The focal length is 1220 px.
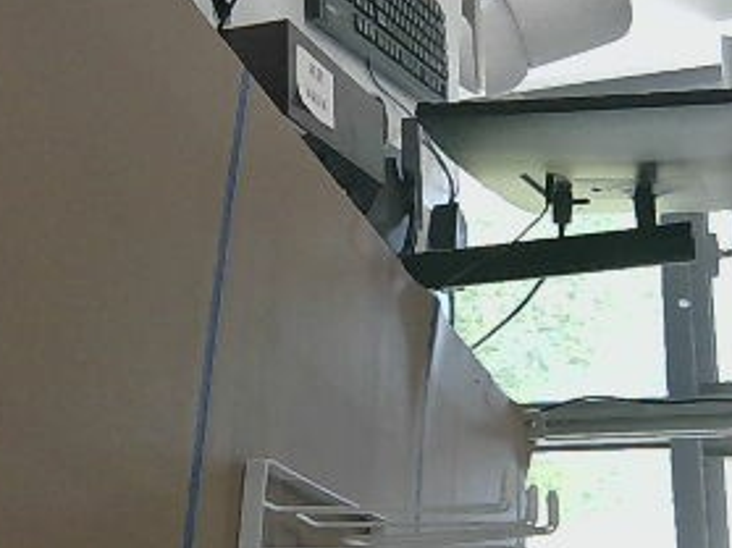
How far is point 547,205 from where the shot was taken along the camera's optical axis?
1328 mm

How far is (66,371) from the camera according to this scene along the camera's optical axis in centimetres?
58.3

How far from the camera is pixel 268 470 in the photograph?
2.523 ft

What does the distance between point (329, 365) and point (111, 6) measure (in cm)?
34.4

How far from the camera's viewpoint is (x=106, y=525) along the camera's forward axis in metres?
0.603

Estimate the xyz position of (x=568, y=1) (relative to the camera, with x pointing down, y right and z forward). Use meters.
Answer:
(-0.568, 0.420, 2.557)

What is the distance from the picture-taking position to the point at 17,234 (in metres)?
0.553

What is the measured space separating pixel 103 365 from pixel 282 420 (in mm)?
217

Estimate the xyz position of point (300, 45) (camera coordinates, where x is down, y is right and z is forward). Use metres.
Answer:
(-0.185, -0.053, 0.992)

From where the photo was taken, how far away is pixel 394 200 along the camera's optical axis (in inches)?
49.90

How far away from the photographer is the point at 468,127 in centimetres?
105.5

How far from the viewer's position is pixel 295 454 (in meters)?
0.828

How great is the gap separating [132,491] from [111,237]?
5.22 inches

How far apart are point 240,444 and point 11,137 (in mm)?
268

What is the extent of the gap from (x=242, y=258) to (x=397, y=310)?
1.001 feet

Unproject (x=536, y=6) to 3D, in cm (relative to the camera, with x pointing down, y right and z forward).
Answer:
(-55.9, 35.6, 256.5)

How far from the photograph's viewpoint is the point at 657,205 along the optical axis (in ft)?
4.341

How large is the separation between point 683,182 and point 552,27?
149.8 cm
